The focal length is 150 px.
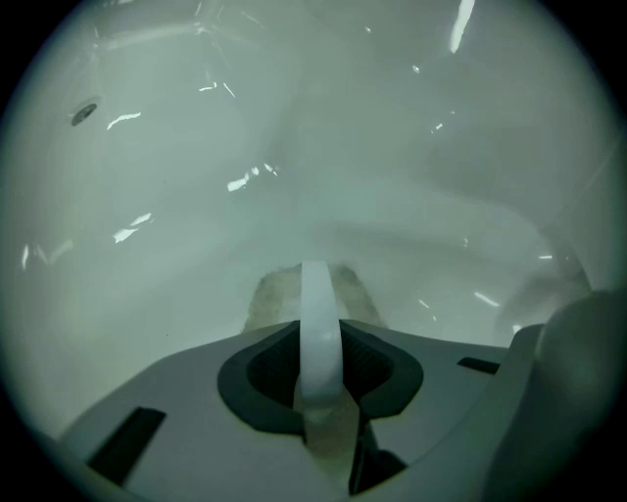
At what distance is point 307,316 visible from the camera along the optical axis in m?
0.09

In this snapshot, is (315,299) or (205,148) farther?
(205,148)

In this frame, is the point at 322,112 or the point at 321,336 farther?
the point at 322,112

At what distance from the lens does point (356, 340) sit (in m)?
0.07

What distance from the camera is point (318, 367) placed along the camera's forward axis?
0.245 feet

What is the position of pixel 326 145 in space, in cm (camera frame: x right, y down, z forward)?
(1.5, -13.1, 16.2)

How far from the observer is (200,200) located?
14.9 cm

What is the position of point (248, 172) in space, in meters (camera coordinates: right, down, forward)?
(-0.088, -0.105, 0.176)

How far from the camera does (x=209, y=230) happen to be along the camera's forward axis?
5.87 inches

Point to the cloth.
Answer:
(265, 295)

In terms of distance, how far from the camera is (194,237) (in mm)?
141

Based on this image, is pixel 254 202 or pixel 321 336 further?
pixel 254 202

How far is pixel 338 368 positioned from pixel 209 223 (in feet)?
0.61

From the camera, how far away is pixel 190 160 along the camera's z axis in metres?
0.15

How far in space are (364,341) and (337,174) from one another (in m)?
0.17

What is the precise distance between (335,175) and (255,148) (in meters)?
0.12

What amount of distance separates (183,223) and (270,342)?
16.6cm

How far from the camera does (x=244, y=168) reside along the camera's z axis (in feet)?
0.57
